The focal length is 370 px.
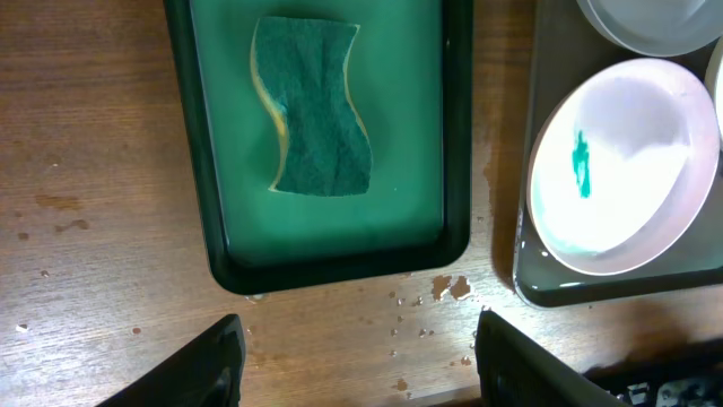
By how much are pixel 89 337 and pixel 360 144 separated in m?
0.26

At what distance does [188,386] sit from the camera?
66 mm

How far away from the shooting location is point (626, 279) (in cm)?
37.0

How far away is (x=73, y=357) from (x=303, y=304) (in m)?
0.18

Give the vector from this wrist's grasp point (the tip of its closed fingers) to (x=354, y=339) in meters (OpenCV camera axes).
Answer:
(-0.006, 0.087, 0.231)

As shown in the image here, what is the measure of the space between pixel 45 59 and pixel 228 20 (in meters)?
0.12

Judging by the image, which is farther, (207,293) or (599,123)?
(599,123)

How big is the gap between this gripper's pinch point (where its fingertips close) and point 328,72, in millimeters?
190

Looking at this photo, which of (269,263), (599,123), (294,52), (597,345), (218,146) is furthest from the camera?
(597,345)

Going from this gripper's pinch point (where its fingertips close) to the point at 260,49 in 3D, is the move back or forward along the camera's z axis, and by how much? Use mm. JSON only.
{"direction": "forward", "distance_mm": 132}

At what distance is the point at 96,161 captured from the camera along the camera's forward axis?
0.25 metres

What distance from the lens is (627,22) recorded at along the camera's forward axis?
0.30 metres

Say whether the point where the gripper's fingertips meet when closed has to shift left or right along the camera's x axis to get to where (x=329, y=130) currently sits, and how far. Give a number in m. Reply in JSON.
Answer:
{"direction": "left", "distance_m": 0.022}

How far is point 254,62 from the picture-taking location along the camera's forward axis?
0.761ft

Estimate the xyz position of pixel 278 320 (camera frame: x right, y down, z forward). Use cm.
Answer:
(-7.1, 9.8, 30.8)

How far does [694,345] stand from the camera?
0.41 meters

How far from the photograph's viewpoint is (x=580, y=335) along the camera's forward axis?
0.38m

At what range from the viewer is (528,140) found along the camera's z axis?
312 mm

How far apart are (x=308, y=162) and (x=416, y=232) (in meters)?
0.11

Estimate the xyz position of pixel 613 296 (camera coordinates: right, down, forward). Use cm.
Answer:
(24.9, 9.2, 36.0)

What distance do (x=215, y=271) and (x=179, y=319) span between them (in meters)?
0.08

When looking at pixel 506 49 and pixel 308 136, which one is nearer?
pixel 308 136

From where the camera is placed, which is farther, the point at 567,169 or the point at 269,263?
the point at 567,169

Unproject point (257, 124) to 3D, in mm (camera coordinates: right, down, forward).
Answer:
(-76, -57, 263)

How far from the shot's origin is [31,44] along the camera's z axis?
0.23m

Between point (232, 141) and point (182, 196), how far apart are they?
55 millimetres

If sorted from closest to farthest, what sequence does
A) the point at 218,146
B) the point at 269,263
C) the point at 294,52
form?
the point at 294,52 < the point at 218,146 < the point at 269,263
